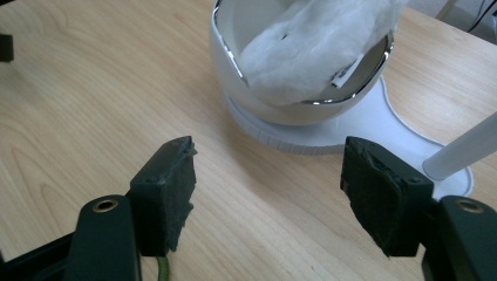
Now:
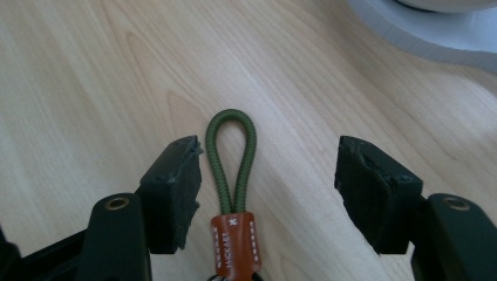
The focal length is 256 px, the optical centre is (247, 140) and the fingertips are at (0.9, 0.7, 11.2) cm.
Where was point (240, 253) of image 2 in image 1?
out of view
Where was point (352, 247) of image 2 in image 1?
out of view
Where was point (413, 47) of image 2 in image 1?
[290, 149]
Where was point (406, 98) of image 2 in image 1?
[295, 192]
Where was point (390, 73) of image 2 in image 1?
[279, 173]
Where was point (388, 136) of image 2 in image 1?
[285, 230]
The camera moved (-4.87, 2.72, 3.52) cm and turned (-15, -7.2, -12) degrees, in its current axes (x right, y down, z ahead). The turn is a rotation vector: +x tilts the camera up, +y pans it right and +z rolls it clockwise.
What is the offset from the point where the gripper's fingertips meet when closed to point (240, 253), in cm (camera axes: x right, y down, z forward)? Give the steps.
Match in image 1: out of view, so can't triangulate
Depth by eye ≈ 14.1 cm
Right of the camera = (x - centre x) * depth / focal length = (240 - 247) * 14.1 / 256 = -0.4 cm
Down from the camera = (y - centre y) * depth / focal length = (253 - 140) * 14.1 / 256 = 6.2 cm
From the fingertips = (right, down, depth) - fingertips = (-0.4, 6.2, 14.1) - (0.9, 0.7, 11.2) = (-1.3, 5.5, 2.9) cm
Would closing now pinch that exact spot? no
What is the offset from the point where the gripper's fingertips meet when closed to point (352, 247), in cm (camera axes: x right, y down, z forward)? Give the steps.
Match in image 1: out of view, so can't triangulate
Depth by eye ≈ 15.1 cm
Right of the camera = (x - centre x) * depth / focal length = (352 - 247) * 15.1 / 256 = 6.2 cm
Down from the camera = (y - centre y) * depth / focal length = (247 - 140) * 15.1 / 256 = 6.3 cm
From the fingertips = (right, down, depth) - fingertips = (6.2, 6.3, 15.1) - (0.9, 0.7, 11.2) = (5.3, 5.6, 3.9) cm
Would closing now pinch that exact spot? no
